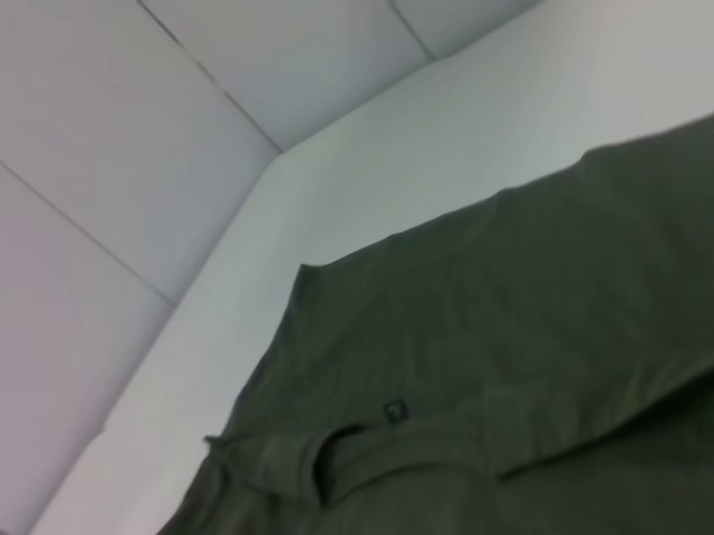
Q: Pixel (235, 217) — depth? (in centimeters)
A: 116.6 centimeters.
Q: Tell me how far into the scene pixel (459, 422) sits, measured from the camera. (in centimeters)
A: 43.4 centimeters.
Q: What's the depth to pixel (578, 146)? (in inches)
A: 22.4 inches.
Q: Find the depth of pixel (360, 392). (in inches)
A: 21.1 inches.
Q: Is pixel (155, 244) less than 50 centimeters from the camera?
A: No.
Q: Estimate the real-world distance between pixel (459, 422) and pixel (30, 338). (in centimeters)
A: 68.2 centimeters.
